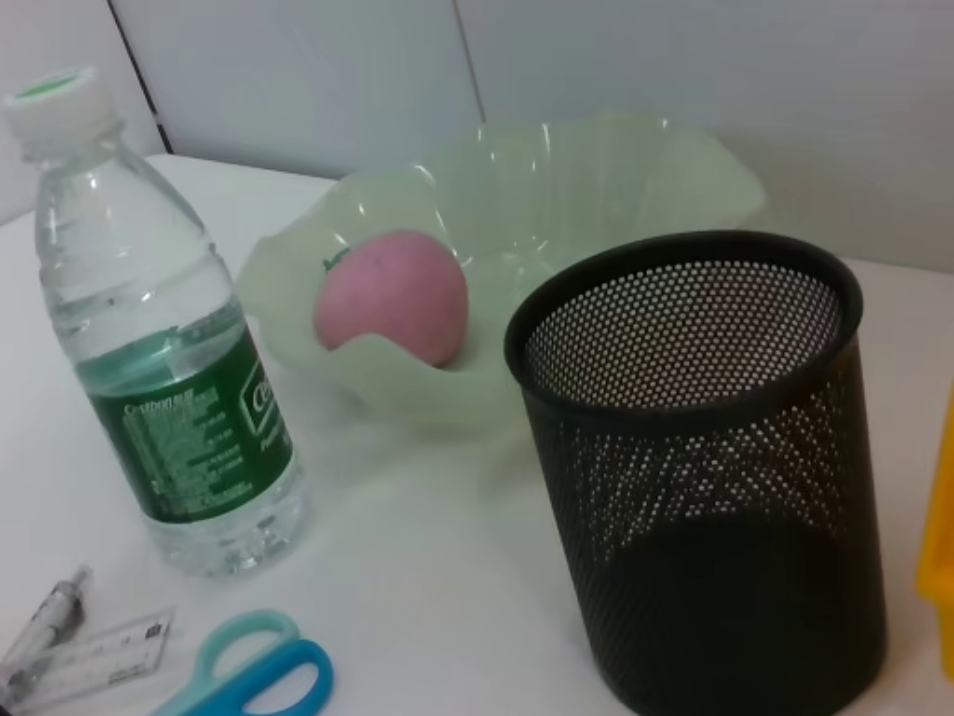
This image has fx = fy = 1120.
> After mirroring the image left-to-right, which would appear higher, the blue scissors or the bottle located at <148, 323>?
the bottle
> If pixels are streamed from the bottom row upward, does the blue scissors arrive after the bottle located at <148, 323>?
no
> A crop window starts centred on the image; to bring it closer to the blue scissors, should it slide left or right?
left
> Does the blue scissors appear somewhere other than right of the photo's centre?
yes
